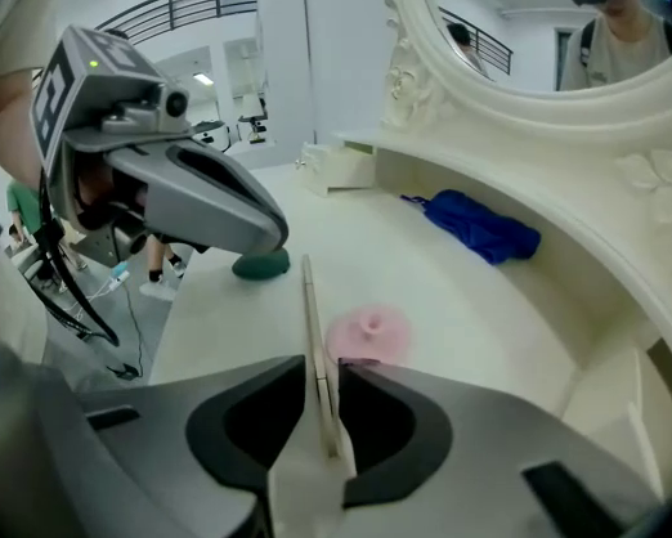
- thin cream stick in view: true
- farther from lens, the pink puff or point (x=491, y=282): point (x=491, y=282)
- point (x=268, y=300) observed depth: 15.0 cm
